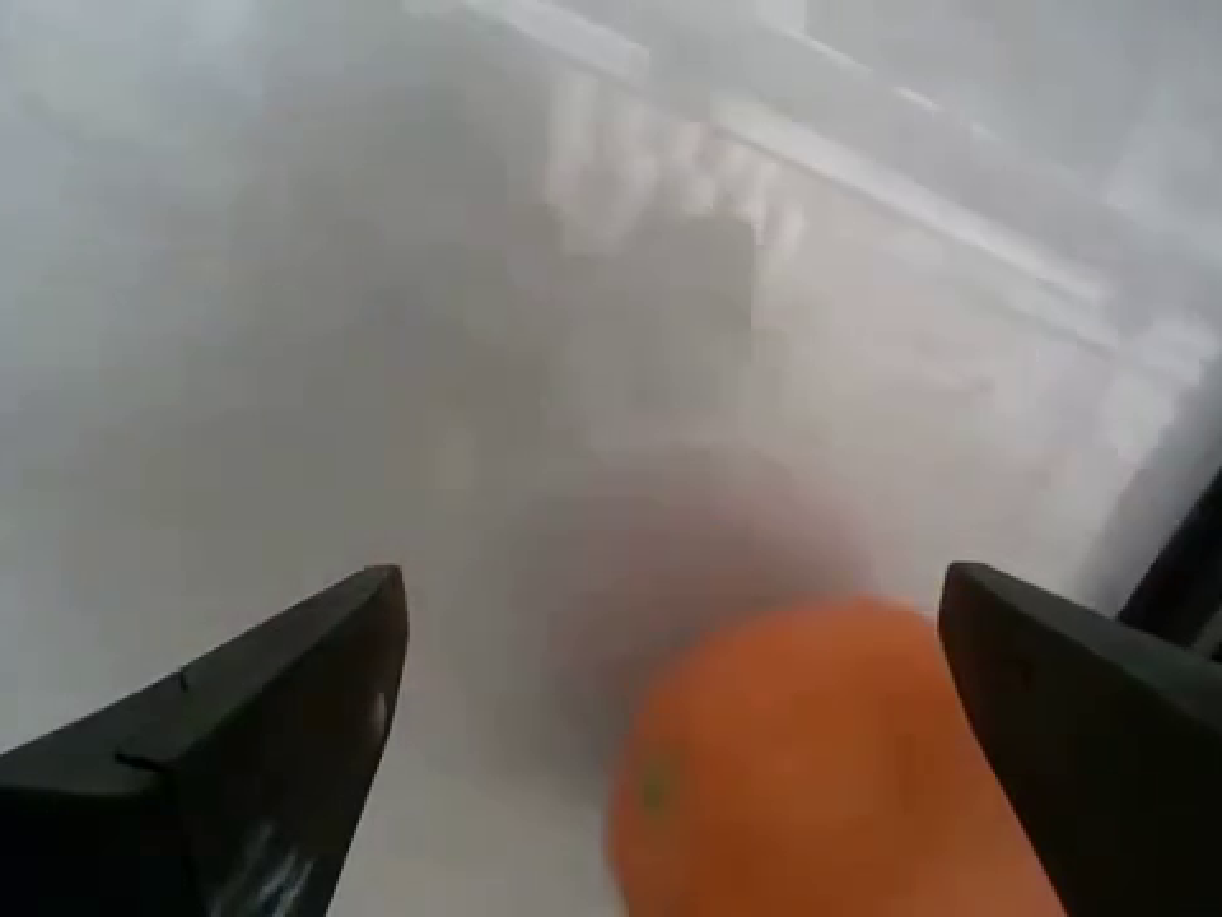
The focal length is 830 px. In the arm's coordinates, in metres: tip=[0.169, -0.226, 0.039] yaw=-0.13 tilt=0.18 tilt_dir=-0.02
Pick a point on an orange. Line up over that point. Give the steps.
Orange: pixel (810, 803)
Where the gripper would land: (616, 489)
Gap right in the picture ≈ 0.020 m
Gap up in the picture ≈ -0.032 m
Picture right, in the arm's axes = (cos(yaw), sin(yaw)) = (cos(-0.13), sin(-0.13)) = (0.992, -0.130)
Picture up, in the arm's axes = (-sin(yaw), cos(yaw)) = (0.130, 0.992)
Move = gap right × picture right + gap up × picture up = 0.020 × (0.992, -0.130) + (-0.032) × (0.130, 0.992) = (0.016, -0.034) m
Target = tip + move = (0.169, -0.226) + (0.016, -0.034) = (0.185, -0.260) m
Distance to move = √(0.016² + (-0.034)²) = 0.038 m
Lined up before the move (within 0.02 m)? 0.038 ≥ 0.02, so no
